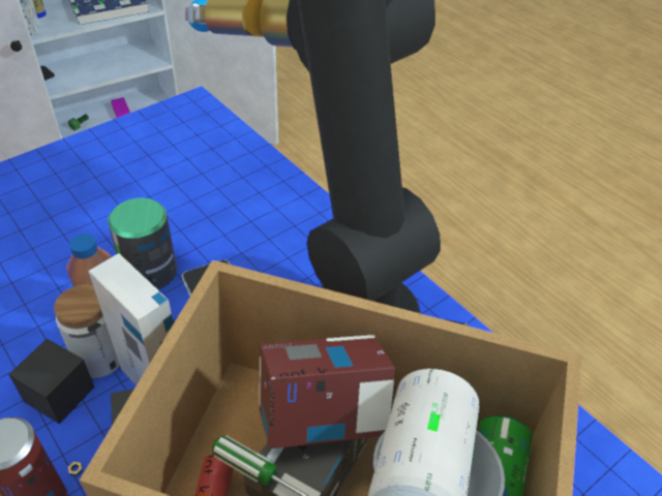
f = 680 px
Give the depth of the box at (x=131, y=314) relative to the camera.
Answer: 653 millimeters.
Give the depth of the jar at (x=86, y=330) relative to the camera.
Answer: 742 millimeters.
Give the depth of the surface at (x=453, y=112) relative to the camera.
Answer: 2297 millimeters.
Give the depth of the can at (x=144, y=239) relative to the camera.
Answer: 833 millimeters.
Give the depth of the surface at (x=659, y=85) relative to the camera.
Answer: 2447 millimeters.
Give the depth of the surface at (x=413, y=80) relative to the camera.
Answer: 2431 millimeters.
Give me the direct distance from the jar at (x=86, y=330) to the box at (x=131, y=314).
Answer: I'd say 121 millimeters.
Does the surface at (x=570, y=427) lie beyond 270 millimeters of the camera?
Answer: Yes
